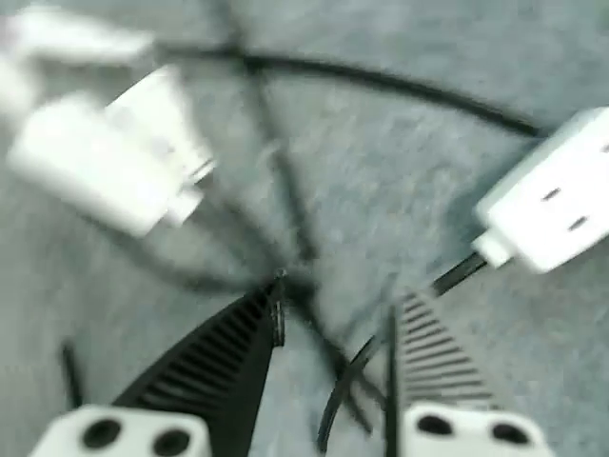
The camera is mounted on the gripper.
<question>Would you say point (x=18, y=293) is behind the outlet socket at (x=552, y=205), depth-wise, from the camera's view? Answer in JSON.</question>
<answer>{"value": true}</answer>
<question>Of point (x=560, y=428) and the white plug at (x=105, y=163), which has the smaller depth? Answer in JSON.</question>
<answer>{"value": "white plug at (x=105, y=163)"}</answer>
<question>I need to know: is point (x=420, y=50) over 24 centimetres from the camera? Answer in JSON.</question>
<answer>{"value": false}</answer>
